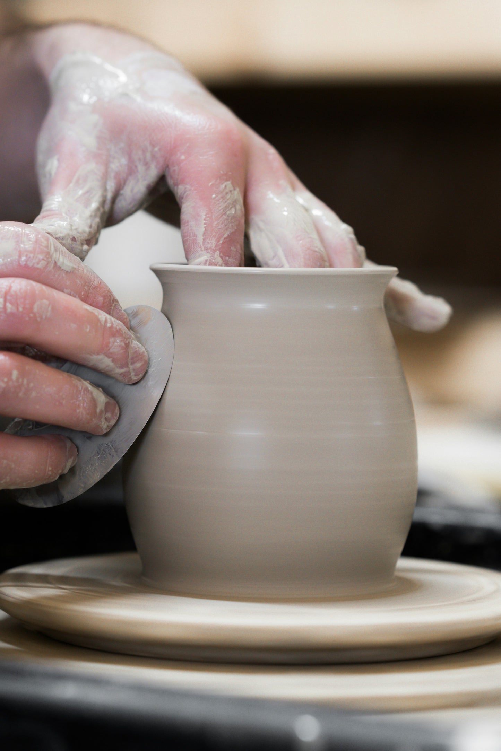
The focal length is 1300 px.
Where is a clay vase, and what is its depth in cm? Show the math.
Pixel: (276, 438)
Edges: (260, 598), (291, 269)
Span in pixels = √((291 - 260)² + (598 - 269)²) = 330 px
True span ≈ 11.8 cm
Depth = focal length · true span / span in pixels = 1300 · 11.8 / 330 = 46.5 cm
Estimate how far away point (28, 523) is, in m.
0.645
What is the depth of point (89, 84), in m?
0.570
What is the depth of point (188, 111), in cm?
53.6
